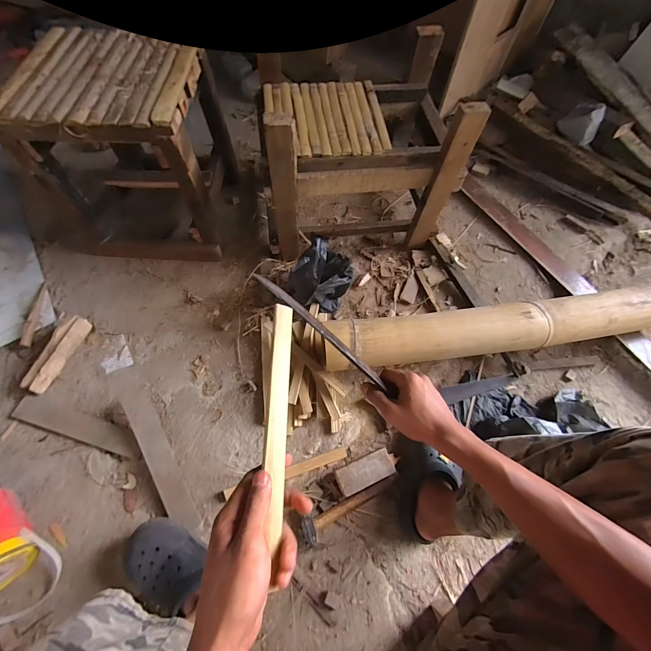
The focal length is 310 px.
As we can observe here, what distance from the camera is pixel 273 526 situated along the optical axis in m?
0.290

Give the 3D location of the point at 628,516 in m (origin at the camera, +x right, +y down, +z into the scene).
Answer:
(0.315, 0.199, 0.325)

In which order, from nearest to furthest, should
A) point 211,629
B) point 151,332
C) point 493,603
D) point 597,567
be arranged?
point 211,629, point 597,567, point 493,603, point 151,332

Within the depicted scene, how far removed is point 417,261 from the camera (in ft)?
3.092

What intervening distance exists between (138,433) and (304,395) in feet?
1.249

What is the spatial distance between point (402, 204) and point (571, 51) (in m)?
0.890

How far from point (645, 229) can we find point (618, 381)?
1.844ft

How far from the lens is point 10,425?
722 millimetres

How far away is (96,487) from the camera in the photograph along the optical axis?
67.1cm

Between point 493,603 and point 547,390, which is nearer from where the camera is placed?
point 493,603

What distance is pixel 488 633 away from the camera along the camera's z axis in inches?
12.93

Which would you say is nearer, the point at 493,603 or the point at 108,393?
the point at 493,603

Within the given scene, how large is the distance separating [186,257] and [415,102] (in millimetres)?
796

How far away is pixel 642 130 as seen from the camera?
42.15 inches

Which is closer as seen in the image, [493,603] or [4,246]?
[493,603]

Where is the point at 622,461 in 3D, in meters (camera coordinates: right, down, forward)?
(0.321, 0.146, 0.338)

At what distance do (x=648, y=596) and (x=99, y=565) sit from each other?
0.829 metres

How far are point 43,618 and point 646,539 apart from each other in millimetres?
928

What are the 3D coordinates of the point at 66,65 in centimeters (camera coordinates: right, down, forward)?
(-58.0, -58.2, 69.4)

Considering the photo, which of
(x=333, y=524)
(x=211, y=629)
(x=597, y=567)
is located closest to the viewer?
(x=211, y=629)

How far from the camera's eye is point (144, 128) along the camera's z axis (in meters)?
0.608

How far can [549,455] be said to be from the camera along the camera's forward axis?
0.448 m

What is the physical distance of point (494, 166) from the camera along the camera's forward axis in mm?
1106
